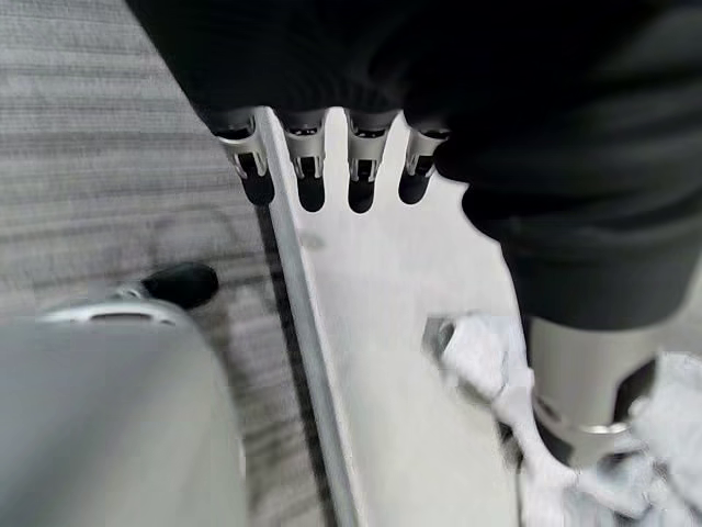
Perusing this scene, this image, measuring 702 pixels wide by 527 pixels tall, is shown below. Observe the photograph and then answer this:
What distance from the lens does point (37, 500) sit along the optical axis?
0.125 meters

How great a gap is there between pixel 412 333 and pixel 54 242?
55.1 cm

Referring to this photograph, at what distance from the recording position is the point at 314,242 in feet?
0.870

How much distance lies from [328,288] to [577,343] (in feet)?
0.691

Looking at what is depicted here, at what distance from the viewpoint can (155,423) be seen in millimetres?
128

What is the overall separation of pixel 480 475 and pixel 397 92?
0.299m

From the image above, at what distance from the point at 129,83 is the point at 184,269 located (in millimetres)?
315

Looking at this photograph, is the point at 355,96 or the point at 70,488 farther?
the point at 70,488

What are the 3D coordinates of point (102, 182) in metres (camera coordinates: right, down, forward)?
(-0.397, -0.156, 0.536)

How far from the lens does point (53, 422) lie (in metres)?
0.149

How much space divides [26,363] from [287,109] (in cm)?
12.9

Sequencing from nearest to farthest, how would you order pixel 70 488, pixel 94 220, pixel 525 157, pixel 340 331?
pixel 525 157
pixel 70 488
pixel 340 331
pixel 94 220

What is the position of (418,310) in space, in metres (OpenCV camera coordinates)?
(0.049, 0.022, 0.276)

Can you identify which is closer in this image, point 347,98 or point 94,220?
point 347,98

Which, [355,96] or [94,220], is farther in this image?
[94,220]

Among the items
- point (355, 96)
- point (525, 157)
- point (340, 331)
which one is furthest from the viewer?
point (340, 331)

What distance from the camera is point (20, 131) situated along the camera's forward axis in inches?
19.72

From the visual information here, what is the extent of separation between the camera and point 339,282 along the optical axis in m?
0.267

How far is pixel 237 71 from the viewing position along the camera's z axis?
0.069 metres

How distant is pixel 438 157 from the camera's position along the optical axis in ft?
0.213

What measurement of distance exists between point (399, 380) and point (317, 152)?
18.3 centimetres

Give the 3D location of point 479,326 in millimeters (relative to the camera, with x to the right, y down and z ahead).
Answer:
(93, 33, 264)

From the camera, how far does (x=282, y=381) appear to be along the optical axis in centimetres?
62.6
